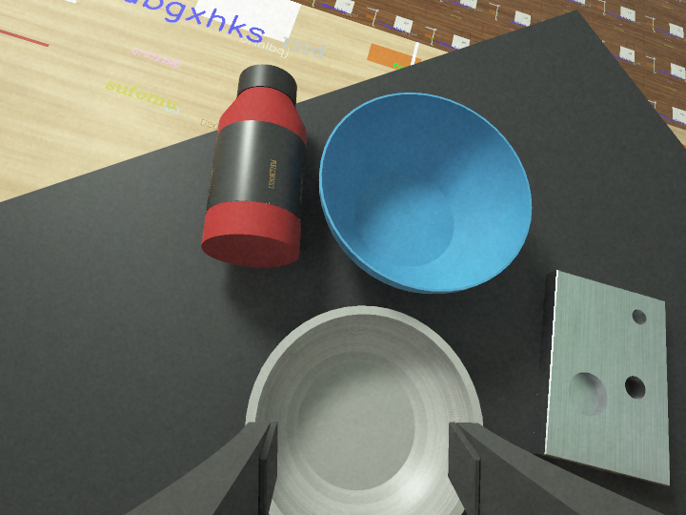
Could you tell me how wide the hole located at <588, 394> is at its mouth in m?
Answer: 0.02
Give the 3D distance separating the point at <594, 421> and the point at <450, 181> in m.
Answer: 0.14
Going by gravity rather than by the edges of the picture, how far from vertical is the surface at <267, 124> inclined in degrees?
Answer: 83
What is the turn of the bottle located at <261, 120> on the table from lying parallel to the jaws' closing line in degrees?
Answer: 89
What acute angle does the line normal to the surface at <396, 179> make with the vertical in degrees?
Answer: 0
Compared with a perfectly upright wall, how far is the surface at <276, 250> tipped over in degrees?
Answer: 0
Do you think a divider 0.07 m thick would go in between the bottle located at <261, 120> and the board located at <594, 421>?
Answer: Yep
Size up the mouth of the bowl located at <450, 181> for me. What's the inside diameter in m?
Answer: 0.10
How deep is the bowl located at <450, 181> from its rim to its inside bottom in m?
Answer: 0.04
